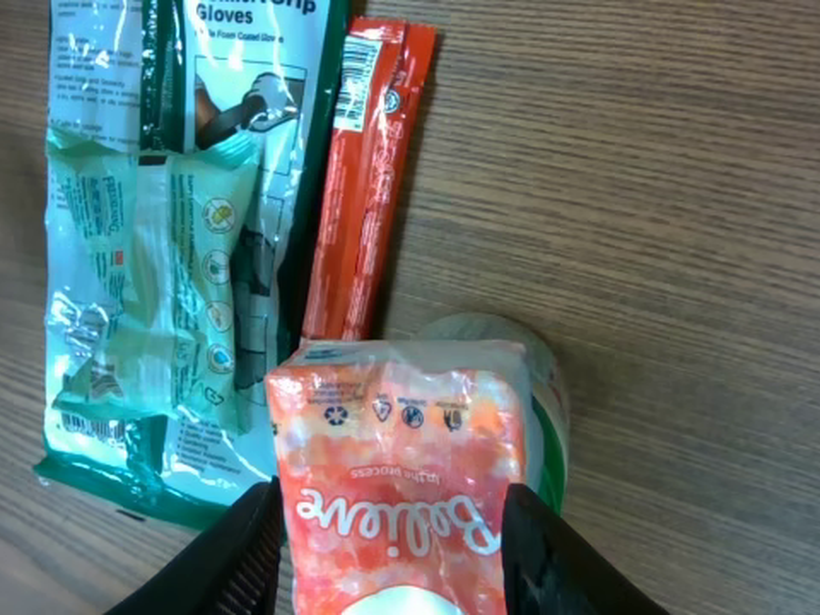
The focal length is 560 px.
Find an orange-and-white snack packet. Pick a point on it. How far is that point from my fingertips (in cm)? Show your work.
Where the fingertips would meet: at (389, 510), depth ≈ 9.5 cm
Orange-and-white snack packet: at (398, 412), depth ≈ 10.7 cm
Forward = object depth − fingertip depth = 10.7 − 9.5 = 1.2 cm
Right of the fingertips ≈ 0.2 cm
Down from the fingertips ≈ -1.4 cm
Total distance = √(forward² + right² + down²) = √(1.2² + 0.2² + (-1.4)²) = 1.9 cm
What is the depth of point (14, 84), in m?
0.259
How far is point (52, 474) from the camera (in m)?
0.274
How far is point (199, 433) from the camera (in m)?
0.252
